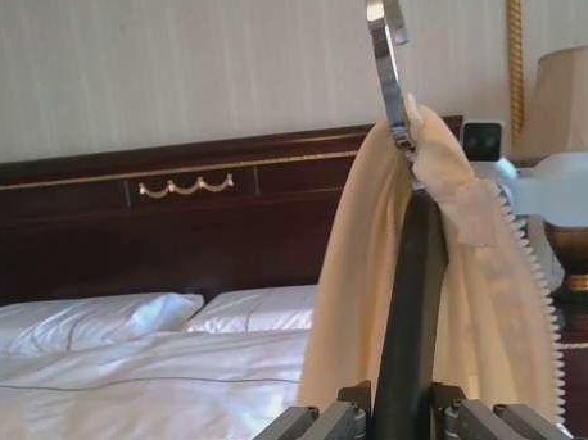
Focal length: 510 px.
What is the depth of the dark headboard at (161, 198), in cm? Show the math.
Real size ≈ 50.7 cm
Endpoints: (156, 148), (171, 288)
Apparent size = sqrt((171 - 156)^2 + (288 - 148)^2) = 141 px
Distance from the camera = focal length * real size / apparent size = 510 * 50.7 / 141 = 183.4 cm
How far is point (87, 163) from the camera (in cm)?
179.8
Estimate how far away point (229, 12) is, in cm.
172.2
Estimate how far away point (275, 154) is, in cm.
173.5
